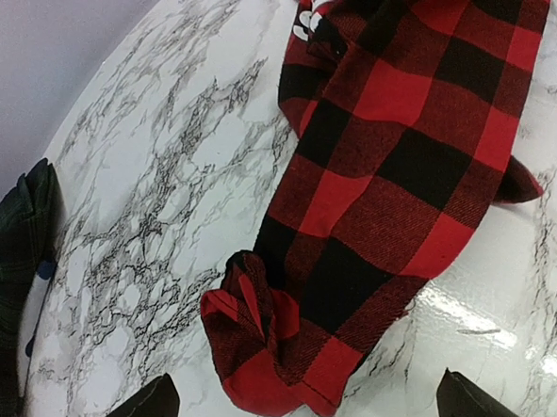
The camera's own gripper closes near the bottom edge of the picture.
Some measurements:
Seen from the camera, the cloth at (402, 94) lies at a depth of 16.8 cm.
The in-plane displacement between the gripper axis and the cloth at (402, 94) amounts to 5.6 cm right and 9.0 cm up.
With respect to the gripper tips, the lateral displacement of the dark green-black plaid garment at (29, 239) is 29.7 cm left.
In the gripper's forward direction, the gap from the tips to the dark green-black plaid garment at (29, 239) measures 16.4 cm.
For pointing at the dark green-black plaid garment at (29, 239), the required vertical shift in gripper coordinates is down.
